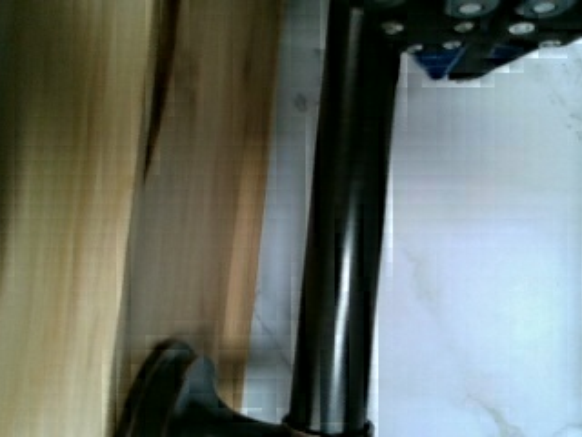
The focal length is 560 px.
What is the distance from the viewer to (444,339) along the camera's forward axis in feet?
0.72

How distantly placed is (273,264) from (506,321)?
95mm

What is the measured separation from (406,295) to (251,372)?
0.07 metres

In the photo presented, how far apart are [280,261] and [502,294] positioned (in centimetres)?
8.9

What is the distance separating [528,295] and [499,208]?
0.04 metres

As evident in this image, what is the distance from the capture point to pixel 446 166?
0.726 feet

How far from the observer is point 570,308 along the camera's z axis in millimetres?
212

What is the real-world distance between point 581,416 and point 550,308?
42 millimetres

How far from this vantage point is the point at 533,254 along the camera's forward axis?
21.5 centimetres

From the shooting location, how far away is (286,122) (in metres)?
0.23

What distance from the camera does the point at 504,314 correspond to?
0.707 ft

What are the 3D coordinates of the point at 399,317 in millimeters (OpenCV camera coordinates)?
(43, 40, 222)

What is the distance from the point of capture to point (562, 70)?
216 millimetres

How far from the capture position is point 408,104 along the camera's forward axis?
224mm

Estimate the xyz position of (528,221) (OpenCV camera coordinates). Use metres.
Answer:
(0.094, 0.001, 0.216)

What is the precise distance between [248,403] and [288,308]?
0.134ft

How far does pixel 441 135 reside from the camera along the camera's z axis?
222mm

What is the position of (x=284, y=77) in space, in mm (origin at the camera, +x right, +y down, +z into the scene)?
(-3, -58, 230)
